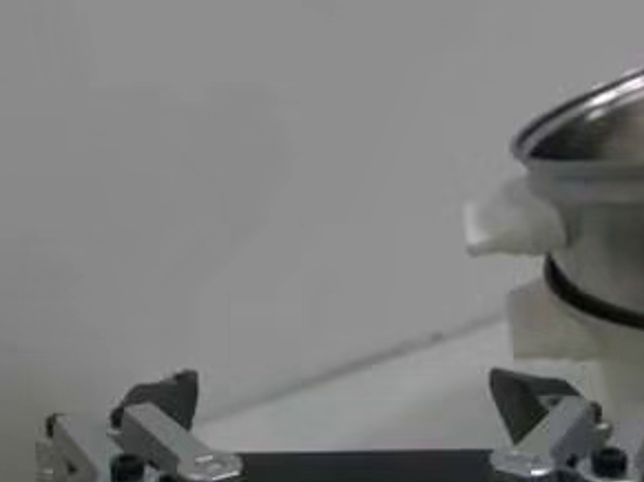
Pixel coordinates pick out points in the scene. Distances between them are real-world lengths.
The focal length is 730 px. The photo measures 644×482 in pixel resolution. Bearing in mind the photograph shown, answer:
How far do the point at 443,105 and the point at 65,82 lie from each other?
371 millimetres

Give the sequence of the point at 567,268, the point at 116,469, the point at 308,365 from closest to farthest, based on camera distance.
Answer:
the point at 116,469 → the point at 567,268 → the point at 308,365

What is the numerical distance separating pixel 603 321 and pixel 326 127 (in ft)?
1.426

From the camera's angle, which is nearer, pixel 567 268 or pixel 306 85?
pixel 567 268

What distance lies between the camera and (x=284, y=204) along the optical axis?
2.395 feet

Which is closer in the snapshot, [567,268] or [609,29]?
[567,268]

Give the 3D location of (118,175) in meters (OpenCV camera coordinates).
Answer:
(-0.205, -0.066, 0.726)

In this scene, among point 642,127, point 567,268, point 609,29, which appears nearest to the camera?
point 567,268

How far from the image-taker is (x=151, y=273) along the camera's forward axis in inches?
29.40

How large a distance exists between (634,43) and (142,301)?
1.791ft

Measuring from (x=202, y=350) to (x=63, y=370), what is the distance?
152 mm

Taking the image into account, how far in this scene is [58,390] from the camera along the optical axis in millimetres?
776

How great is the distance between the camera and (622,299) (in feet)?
1.029

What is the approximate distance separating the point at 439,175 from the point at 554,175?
1.345 feet

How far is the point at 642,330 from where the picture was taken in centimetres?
30.0

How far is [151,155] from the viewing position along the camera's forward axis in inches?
28.38

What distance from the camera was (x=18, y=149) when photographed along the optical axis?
72.1cm

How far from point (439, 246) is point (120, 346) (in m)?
0.346

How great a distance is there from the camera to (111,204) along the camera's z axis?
73.2cm

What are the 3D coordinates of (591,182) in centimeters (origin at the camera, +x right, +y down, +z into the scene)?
(10.7, -2.4, 29.3)

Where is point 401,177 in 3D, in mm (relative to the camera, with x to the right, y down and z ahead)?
(78, -63, 723)

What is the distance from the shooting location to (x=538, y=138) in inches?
16.24

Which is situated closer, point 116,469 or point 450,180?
point 116,469
